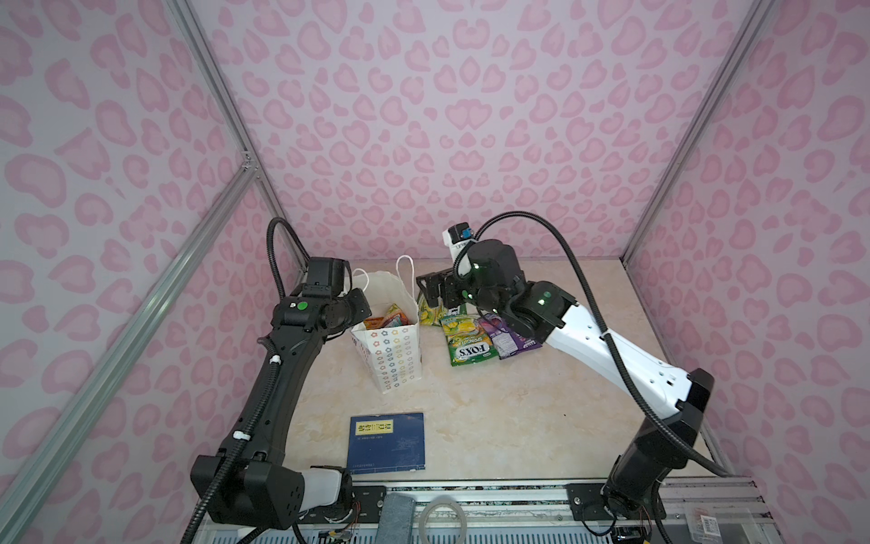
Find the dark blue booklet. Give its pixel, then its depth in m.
(393, 436), 0.841 m
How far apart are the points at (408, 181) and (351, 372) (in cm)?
58.5
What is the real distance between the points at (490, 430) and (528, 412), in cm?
11.2
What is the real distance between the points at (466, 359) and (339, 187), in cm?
64.3
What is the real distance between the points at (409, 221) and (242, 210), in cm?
48.4
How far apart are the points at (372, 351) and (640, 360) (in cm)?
52.5
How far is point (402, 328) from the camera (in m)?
0.74
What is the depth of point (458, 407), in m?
0.89
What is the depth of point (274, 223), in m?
0.57
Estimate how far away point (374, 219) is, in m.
1.12
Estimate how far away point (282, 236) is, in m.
1.12
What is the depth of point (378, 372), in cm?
82.7
